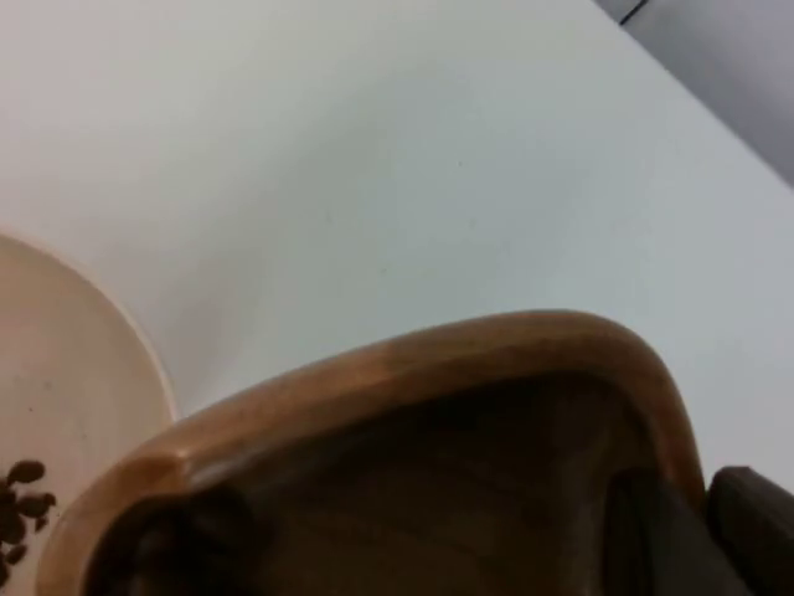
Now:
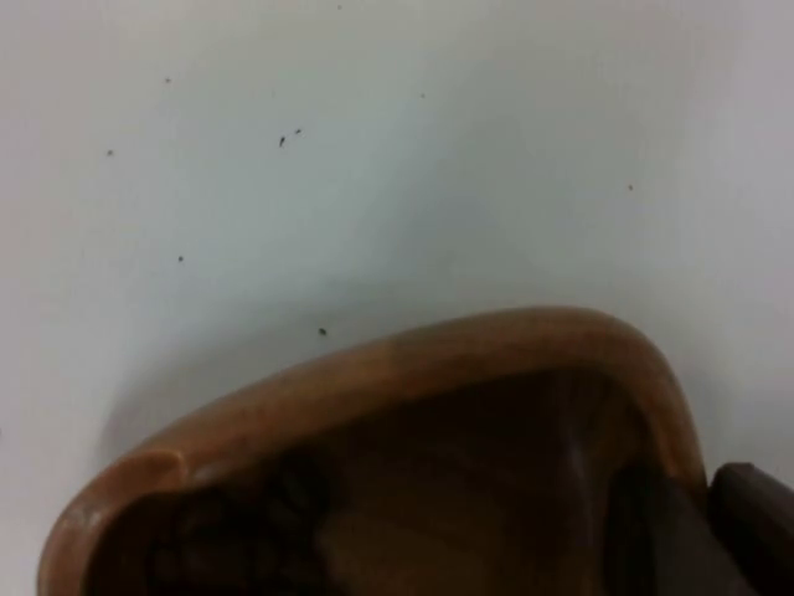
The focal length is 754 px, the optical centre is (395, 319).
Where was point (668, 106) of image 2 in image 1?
out of view
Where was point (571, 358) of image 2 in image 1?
moved
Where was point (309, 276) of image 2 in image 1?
out of view
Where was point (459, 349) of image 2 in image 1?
moved
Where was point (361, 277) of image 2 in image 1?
out of view
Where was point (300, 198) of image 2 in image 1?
out of view
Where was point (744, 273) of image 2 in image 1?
out of view
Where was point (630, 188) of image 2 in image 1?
out of view
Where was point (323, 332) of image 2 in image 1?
out of view
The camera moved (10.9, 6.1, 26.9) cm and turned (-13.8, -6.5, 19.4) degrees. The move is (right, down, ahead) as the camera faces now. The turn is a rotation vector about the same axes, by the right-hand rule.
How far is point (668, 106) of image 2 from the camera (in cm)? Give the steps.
In image 1: out of view, so can't triangulate
Estimated depth ≈ 13.9 cm
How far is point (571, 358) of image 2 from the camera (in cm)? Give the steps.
In image 1: it moved, so can't triangulate
Estimated depth ≈ 11.6 cm
